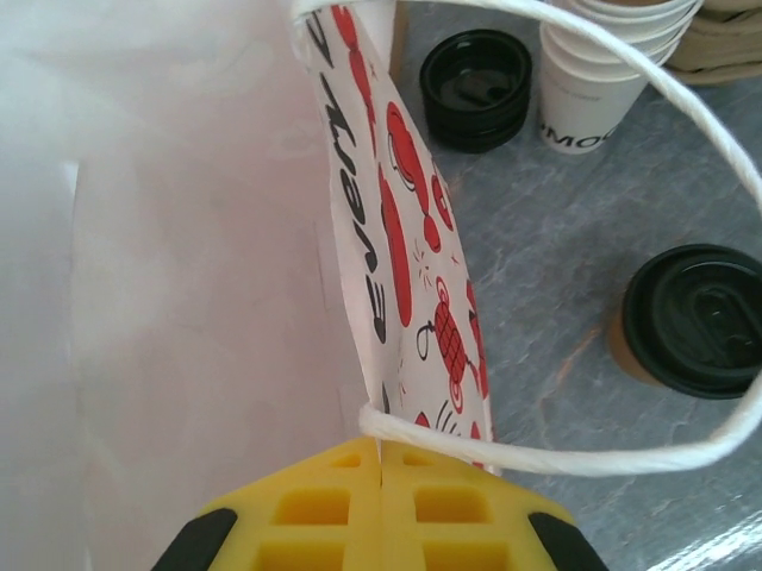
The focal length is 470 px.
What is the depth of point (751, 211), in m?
0.365
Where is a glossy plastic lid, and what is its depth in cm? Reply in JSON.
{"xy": [700, 315], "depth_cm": 25.7}
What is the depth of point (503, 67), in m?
0.388
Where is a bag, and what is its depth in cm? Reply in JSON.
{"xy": [404, 238], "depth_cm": 15.2}
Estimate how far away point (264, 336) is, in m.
0.362
